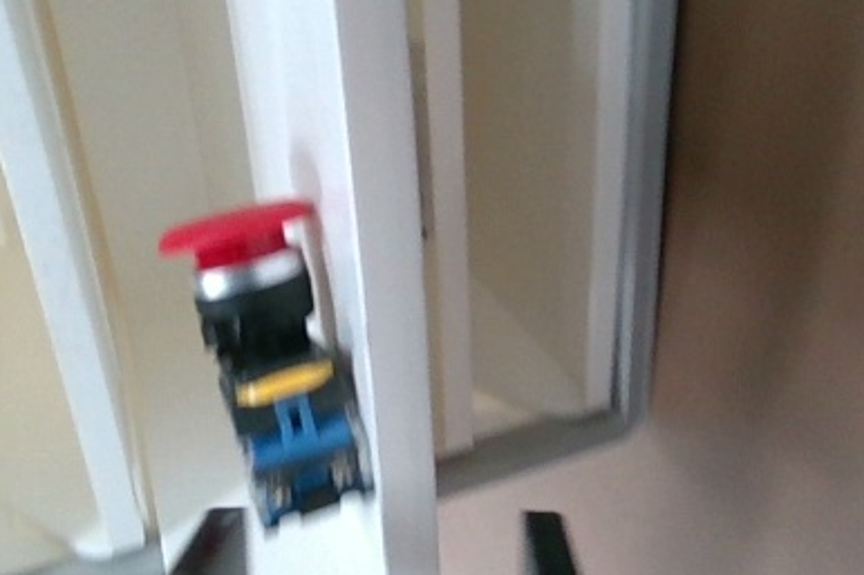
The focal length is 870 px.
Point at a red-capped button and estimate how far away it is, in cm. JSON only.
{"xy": [227, 238], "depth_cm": 19.5}
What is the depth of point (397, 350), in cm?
17.7
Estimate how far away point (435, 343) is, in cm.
32.8
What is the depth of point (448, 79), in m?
0.285
